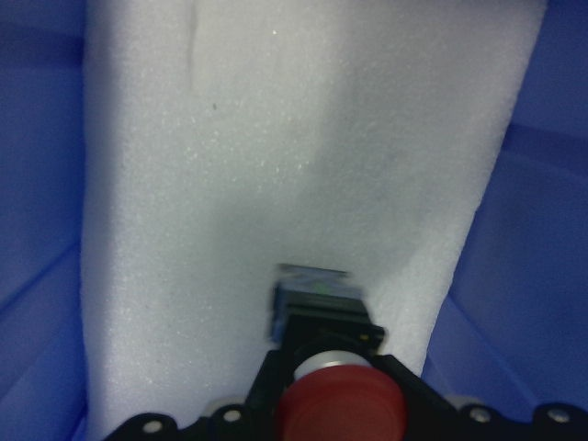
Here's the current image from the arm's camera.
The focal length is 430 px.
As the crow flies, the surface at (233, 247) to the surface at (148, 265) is 38 mm.
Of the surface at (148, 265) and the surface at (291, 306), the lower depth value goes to the surface at (291, 306).
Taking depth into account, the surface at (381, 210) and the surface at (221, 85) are 84 mm apart.
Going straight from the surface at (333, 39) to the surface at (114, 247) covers 124 mm.
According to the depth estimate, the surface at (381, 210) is 186 mm from the camera.
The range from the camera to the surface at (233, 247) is 186 mm.
